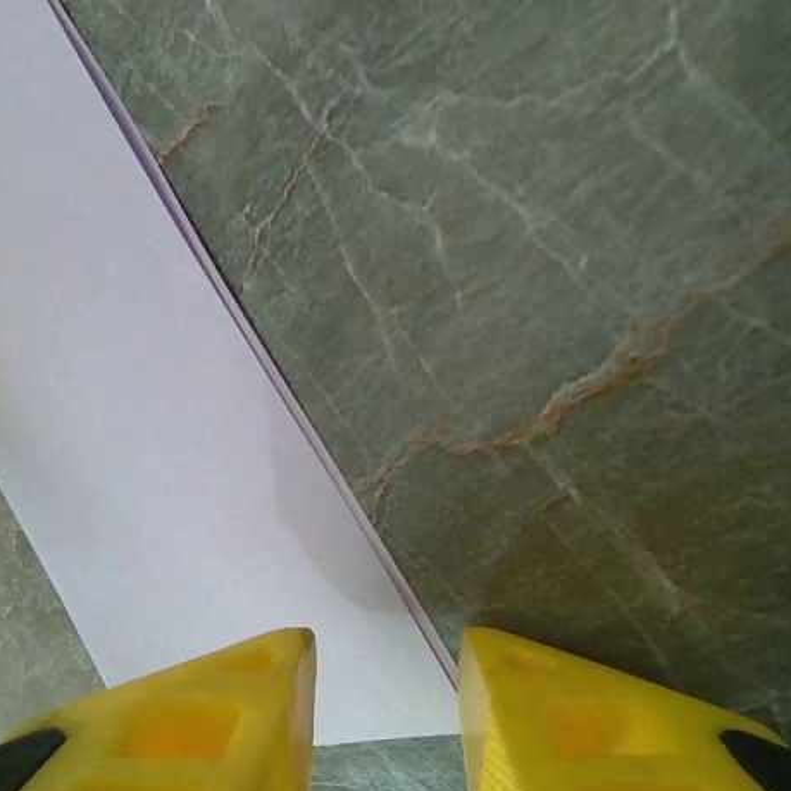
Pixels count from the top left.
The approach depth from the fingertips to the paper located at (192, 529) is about 1.1 inches.
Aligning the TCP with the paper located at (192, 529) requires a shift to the left.
